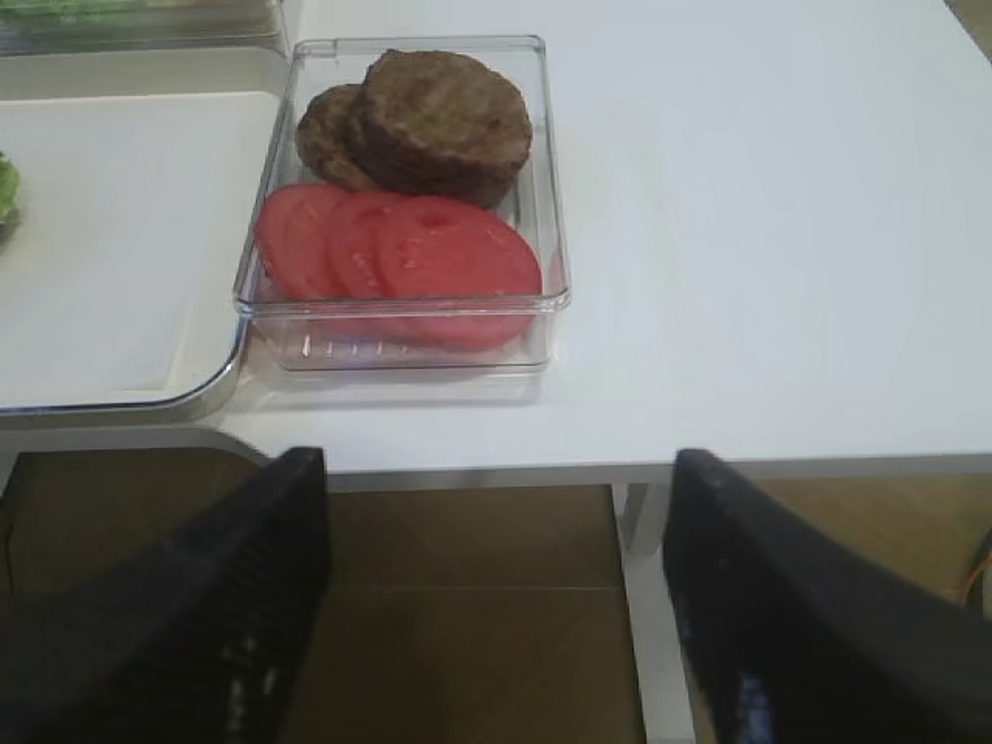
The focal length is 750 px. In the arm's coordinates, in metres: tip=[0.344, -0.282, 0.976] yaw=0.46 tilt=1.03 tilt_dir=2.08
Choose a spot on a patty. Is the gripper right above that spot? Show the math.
Patty: at (321, 148)
Where the gripper would land: (529, 719)
Gap right in the picture ≈ -0.094 m
Gap up in the picture ≈ 0.247 m
Picture right, in the arm's axes = (cos(yaw), sin(yaw)) = (cos(0.46), sin(0.46)) = (0.896, 0.444)
Picture up, in the arm's axes = (-sin(yaw), cos(yaw)) = (-0.444, 0.896)
Move = gap right × picture right + gap up × picture up = -0.094 × (0.896, 0.444) + 0.247 × (-0.444, 0.896) = (-0.194, 0.180) m
Goal = tip + move = (0.344, -0.282) + (-0.194, 0.180) = (0.150, -0.102) m
Length of the move = √((-0.194)² + 0.180²) = 0.265 m
Lined up (within 0.02 m)? 0.265 ≥ 0.02, so no
